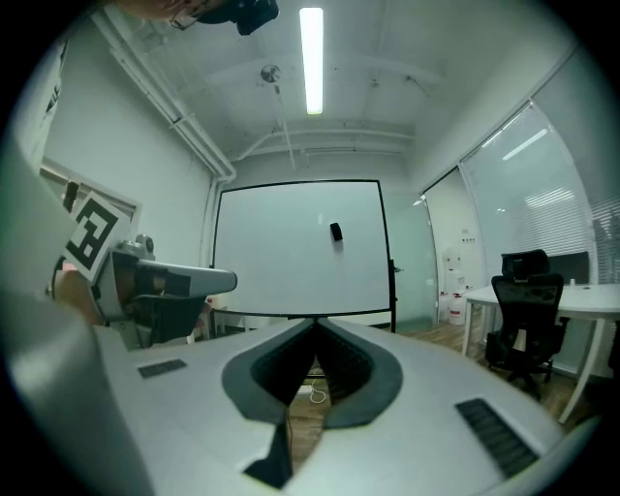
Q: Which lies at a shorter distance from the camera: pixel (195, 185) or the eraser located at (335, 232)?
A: the eraser located at (335, 232)
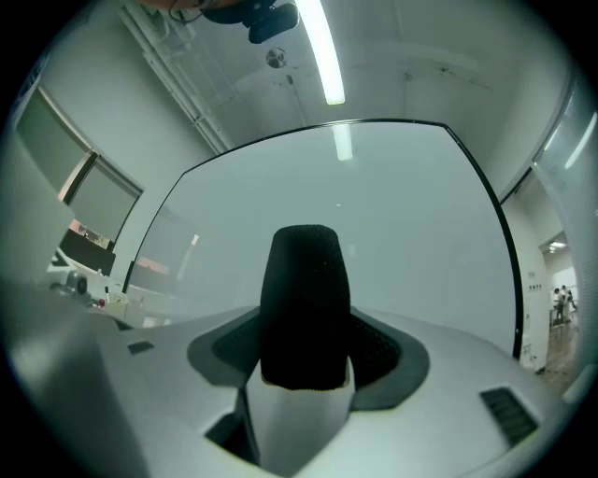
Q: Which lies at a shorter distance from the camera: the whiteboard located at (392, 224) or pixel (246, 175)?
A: the whiteboard located at (392, 224)
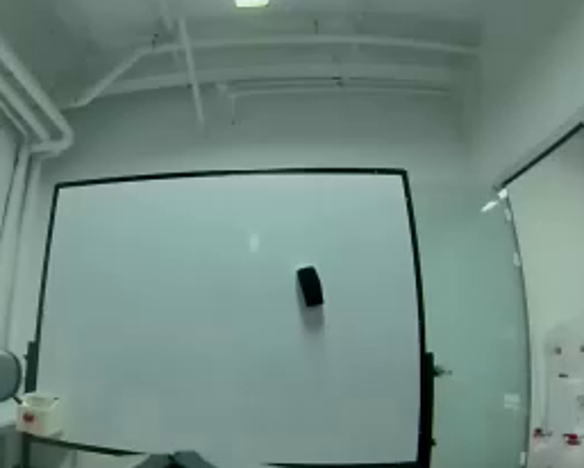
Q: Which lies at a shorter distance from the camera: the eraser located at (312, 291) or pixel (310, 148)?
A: the eraser located at (312, 291)
